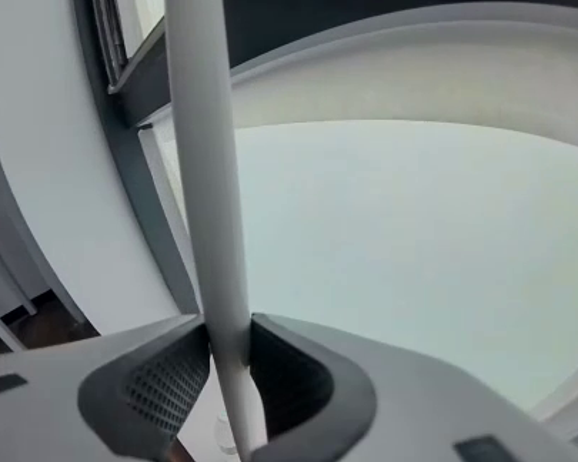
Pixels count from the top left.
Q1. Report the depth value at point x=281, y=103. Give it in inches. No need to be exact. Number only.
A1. 8

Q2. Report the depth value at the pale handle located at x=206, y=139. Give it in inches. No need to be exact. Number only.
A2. 3

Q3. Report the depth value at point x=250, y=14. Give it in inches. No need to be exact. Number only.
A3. 5

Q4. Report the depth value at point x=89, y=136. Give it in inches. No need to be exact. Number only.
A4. 13

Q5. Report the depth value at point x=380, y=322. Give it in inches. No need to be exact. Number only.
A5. 12

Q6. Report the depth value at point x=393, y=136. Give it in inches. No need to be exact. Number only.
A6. 7

